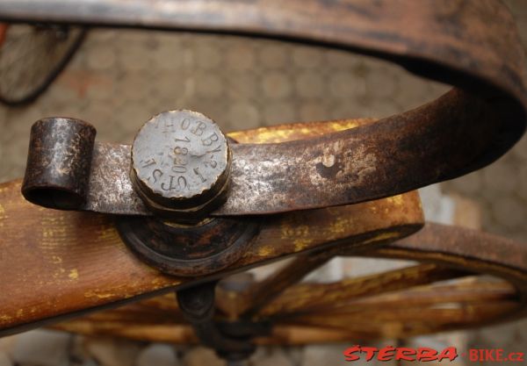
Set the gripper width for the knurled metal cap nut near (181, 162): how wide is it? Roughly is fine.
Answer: 4 cm.
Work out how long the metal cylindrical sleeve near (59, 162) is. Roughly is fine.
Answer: 4 cm.
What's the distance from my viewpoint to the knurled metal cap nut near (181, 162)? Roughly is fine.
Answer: 42 cm.
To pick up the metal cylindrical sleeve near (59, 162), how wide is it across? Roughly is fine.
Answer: 3 cm.
